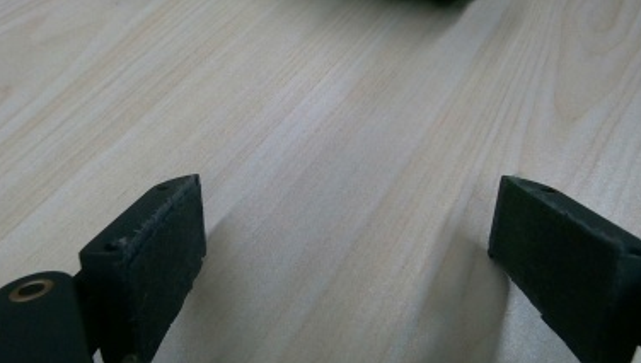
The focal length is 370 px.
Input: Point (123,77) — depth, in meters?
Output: I'd estimate 0.131 metres.
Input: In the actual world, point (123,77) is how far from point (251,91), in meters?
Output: That's roughly 0.047 metres.
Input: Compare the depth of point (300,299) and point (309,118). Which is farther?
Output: Point (309,118) is deeper.
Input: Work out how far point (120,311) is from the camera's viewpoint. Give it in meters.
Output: Close to 0.061 metres.
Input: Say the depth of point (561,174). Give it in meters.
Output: Depth: 0.116 metres.
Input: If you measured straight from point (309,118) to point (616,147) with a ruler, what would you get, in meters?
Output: 0.101 metres
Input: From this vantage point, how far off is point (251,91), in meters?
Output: Close to 0.129 metres.
